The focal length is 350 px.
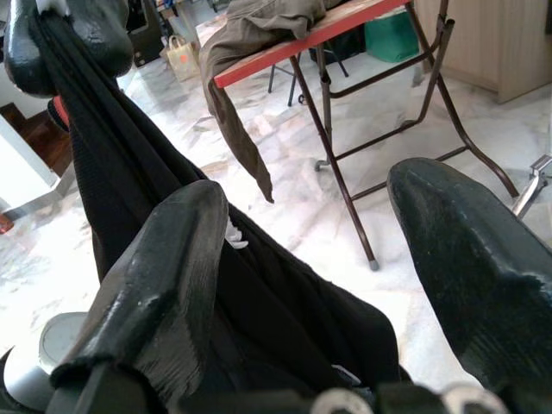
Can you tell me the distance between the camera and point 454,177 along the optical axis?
3.03 inches

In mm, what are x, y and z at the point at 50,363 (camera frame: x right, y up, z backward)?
(-177, -124, -270)

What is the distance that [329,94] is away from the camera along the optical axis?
3.123ft

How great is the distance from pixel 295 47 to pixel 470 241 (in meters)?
0.757

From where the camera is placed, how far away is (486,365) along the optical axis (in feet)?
0.209

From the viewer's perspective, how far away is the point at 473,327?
65 millimetres

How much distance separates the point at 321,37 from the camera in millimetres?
736

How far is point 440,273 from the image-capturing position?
0.074 meters

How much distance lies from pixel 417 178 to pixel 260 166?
89.1 centimetres

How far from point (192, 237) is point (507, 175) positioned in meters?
1.286

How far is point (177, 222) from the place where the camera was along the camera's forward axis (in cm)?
7.0

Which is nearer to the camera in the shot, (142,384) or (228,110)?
(142,384)

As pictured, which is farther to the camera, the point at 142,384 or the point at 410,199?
the point at 410,199

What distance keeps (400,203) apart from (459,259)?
0.093 ft

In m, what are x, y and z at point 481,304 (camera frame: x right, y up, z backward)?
(0.036, -0.018, -0.062)

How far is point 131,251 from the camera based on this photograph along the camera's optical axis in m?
0.066

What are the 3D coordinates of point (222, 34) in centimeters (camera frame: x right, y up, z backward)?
(-13.0, 40.1, -82.3)

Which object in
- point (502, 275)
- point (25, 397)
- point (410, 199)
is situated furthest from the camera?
point (25, 397)

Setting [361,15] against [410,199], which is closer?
[410,199]

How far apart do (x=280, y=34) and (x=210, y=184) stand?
777 mm

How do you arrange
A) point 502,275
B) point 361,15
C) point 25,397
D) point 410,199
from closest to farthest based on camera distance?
1. point 502,275
2. point 410,199
3. point 25,397
4. point 361,15

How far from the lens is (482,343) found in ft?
0.209
